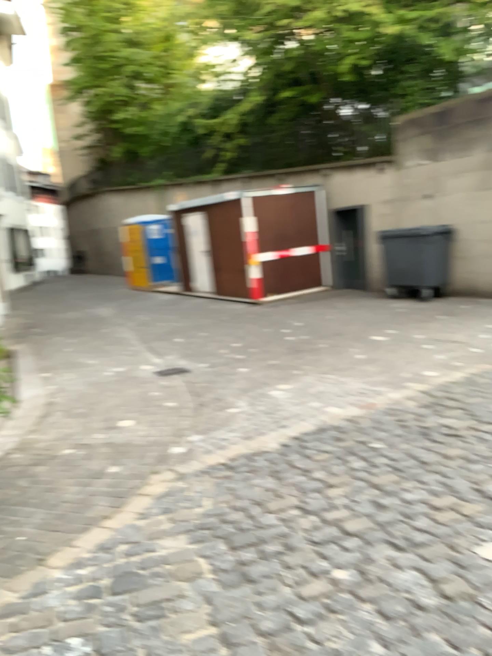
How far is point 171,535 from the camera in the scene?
9.69 ft

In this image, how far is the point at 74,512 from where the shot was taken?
329 cm

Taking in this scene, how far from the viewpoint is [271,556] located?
2.68 meters

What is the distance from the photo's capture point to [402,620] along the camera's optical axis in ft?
7.05

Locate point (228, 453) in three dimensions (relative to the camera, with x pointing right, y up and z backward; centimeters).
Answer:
(-14, -94, -406)

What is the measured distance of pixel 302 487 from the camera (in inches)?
134

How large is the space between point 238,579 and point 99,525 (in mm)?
984

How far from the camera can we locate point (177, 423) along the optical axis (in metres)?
4.79

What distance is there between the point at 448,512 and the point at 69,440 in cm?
296

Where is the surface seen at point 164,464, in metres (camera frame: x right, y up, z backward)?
(-0.59, -0.98, -3.94)

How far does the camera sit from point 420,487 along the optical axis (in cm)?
322

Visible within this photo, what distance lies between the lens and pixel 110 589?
251cm

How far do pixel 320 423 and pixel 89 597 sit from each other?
8.16 ft

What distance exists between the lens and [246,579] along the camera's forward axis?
8.26 ft

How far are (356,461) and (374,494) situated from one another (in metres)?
0.51

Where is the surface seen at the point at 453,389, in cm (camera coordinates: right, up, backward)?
(186, -57, -497)
